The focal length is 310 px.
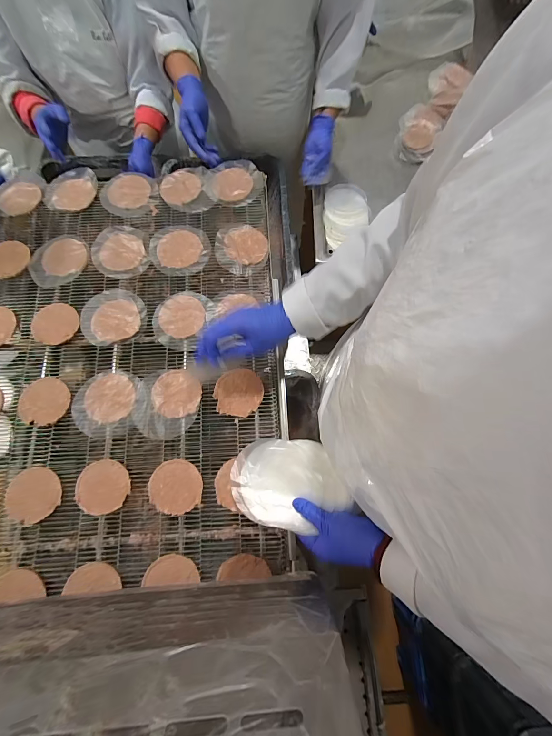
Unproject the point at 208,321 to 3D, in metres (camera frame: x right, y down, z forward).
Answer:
(-0.125, -0.086, 0.574)

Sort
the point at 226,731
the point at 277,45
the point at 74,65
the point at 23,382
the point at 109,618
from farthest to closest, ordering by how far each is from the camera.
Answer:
the point at 74,65, the point at 277,45, the point at 23,382, the point at 109,618, the point at 226,731

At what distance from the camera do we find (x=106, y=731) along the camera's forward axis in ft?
0.80

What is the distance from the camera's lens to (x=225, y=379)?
1.831ft

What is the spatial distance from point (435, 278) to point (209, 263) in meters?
0.54

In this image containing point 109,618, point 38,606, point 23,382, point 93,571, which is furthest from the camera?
point 23,382

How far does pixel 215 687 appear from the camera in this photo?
26.6 cm

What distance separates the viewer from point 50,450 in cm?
53.0

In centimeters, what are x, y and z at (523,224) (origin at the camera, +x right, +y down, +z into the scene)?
(10.0, -5.8, 12.5)

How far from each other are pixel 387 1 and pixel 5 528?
1797 mm

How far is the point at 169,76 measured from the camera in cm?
73.2

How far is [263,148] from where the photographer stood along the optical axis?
0.93 meters

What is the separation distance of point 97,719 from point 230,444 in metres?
0.33

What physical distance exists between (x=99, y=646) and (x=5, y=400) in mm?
448

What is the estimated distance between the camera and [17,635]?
0.34 meters

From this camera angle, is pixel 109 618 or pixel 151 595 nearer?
pixel 109 618

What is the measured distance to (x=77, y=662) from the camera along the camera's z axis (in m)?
0.29

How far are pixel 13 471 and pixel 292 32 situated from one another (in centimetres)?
105.1

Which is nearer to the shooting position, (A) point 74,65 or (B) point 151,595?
(B) point 151,595

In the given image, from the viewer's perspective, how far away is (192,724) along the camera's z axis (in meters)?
0.24

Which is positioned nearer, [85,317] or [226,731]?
[226,731]

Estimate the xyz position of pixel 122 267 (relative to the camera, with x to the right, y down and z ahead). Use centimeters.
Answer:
(-31.0, -20.3, 62.3)

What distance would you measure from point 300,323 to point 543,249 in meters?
0.33
